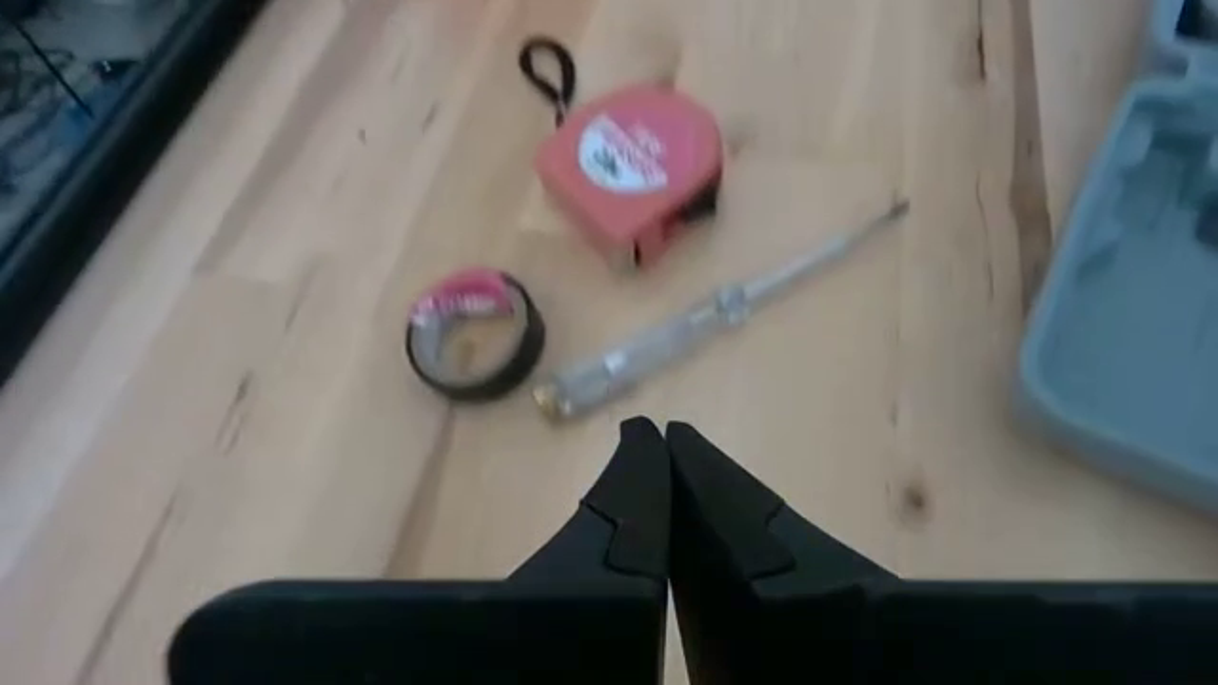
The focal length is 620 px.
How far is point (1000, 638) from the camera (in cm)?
3.6
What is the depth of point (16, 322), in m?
0.24
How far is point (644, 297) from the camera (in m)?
0.21
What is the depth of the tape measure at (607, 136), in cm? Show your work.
True size: about 5.7 cm
Edge pixels: (546, 191), (664, 88)
Apparent size = sqrt((664 - 546)^2 + (191 - 88)^2) = 157 px
Depth = focal length * true size / apparent size = 620 * 5.7 / 157 = 22.5 cm
